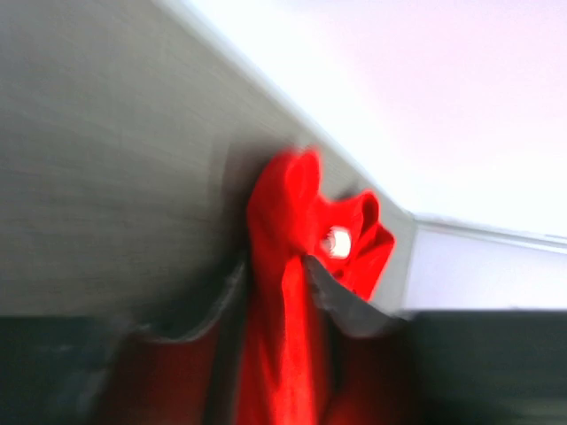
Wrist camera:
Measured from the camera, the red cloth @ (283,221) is 0.136 metres away.
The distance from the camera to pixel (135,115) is 0.093 metres.
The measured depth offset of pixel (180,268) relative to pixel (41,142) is 0.044 metres.
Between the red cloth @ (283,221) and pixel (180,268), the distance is 0.043 metres.
